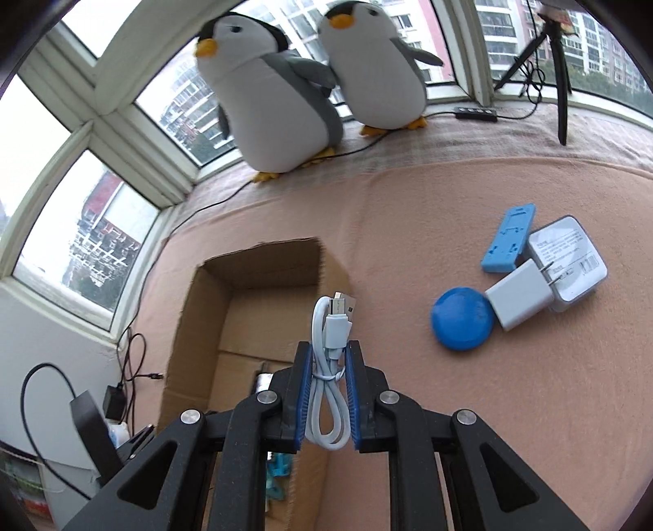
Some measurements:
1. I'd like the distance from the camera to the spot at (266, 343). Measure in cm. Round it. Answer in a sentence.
From the lens, the spot at (266, 343) is about 25 cm away.
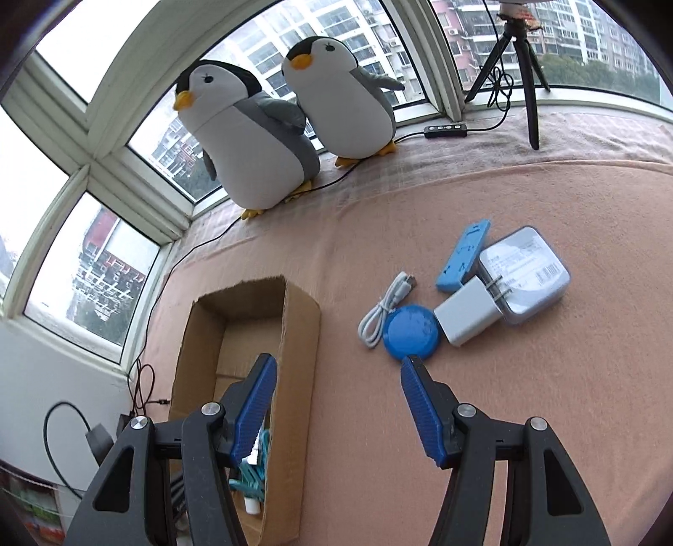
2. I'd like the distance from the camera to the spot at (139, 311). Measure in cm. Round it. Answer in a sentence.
From the lens, the spot at (139, 311) is about 52 cm away.
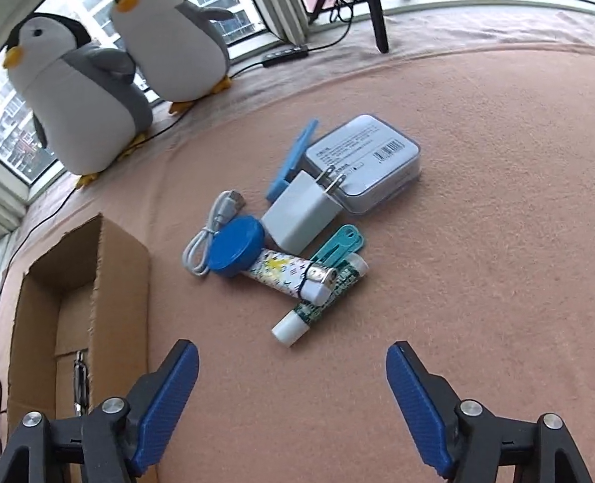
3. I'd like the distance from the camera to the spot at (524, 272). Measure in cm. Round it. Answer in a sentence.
From the lens, the spot at (524, 272) is about 16 cm away.
